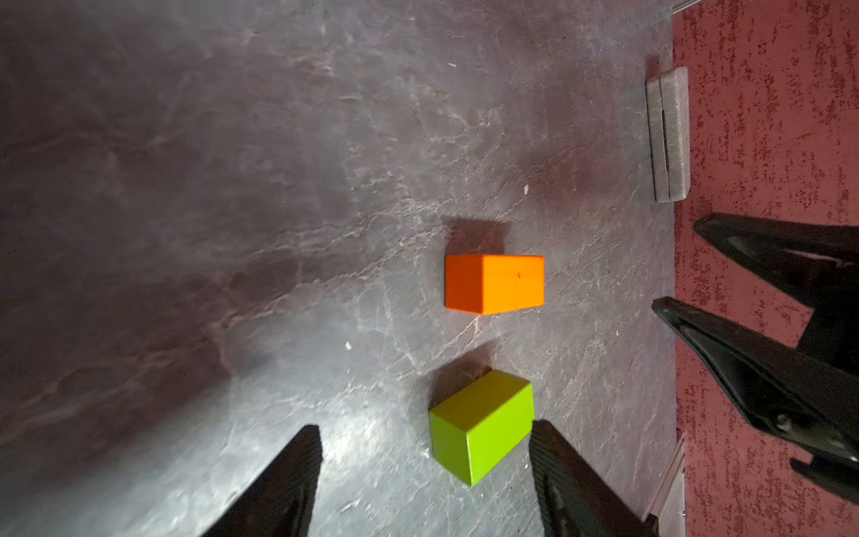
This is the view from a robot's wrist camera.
- jaw tip to the orange block distance: 85 mm
